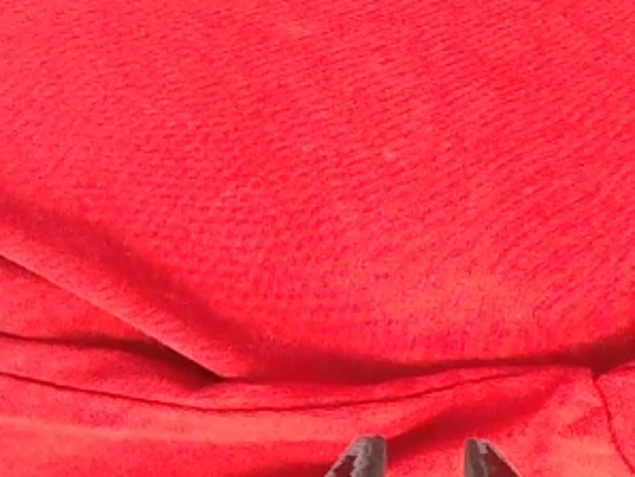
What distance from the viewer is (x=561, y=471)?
0.200 meters

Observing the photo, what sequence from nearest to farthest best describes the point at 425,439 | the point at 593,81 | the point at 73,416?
the point at 593,81, the point at 425,439, the point at 73,416

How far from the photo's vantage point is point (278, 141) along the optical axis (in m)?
0.201

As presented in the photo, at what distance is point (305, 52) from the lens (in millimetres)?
194

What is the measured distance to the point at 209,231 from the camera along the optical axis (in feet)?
0.688

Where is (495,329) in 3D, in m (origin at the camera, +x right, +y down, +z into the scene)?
(0.043, 0.022, 0.200)

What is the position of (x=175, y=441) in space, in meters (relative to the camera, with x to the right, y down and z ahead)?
(-0.038, 0.055, 0.226)

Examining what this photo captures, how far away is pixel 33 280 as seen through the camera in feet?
0.730

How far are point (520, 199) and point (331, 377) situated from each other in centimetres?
6.6

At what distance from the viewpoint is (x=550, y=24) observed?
0.181 m

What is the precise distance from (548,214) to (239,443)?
0.326 ft

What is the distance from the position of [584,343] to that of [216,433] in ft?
0.320

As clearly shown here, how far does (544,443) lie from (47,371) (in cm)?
12.8

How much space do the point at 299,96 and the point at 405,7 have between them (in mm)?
31

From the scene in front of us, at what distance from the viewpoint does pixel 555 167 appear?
7.43 inches

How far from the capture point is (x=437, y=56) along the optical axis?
0.188m

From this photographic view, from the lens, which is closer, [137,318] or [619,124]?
[619,124]

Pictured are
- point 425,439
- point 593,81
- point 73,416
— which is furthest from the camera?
point 73,416

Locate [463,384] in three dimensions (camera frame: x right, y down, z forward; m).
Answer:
(0.036, 0.036, 0.203)

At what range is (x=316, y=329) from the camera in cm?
21.0

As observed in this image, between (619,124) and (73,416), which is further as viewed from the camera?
(73,416)

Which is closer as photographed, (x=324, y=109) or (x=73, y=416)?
(x=324, y=109)

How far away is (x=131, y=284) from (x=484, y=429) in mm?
95
